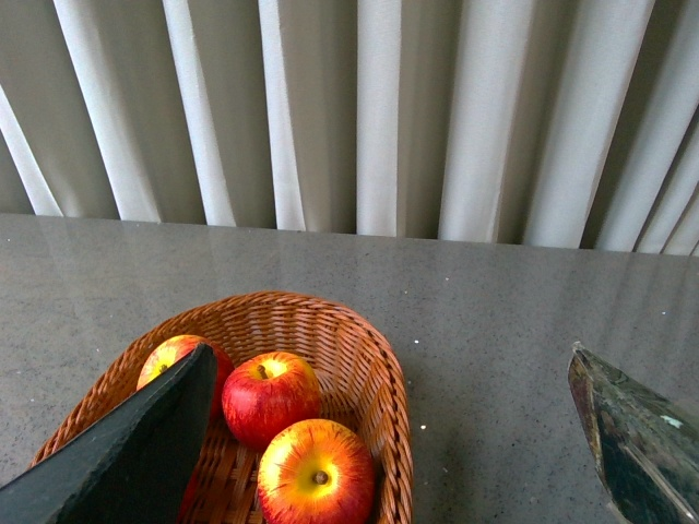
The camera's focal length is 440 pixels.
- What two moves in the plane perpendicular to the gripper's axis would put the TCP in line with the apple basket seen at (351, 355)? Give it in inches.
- left 0.2 in, then down 7.8 in
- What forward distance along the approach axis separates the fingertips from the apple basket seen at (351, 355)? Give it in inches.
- 8.9 in
